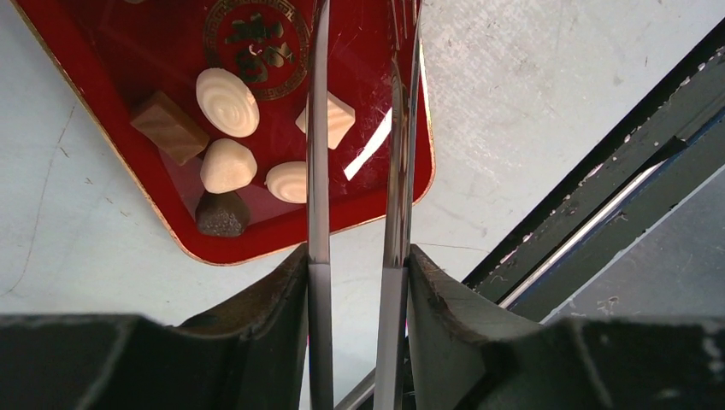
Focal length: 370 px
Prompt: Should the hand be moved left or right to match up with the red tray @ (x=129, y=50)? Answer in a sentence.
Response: With respect to the fingers, the red tray @ (x=129, y=50) is located on the left.

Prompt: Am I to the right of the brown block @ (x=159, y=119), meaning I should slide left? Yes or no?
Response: Yes

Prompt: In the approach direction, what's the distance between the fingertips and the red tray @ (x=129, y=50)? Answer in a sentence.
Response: Along where the gripper points, the separation between its tips and the red tray @ (x=129, y=50) is 9.1 centimeters.

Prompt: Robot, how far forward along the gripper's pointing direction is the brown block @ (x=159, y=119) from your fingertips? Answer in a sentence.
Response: Along where the gripper points, the separation between its tips and the brown block @ (x=159, y=119) is 7.1 centimeters.

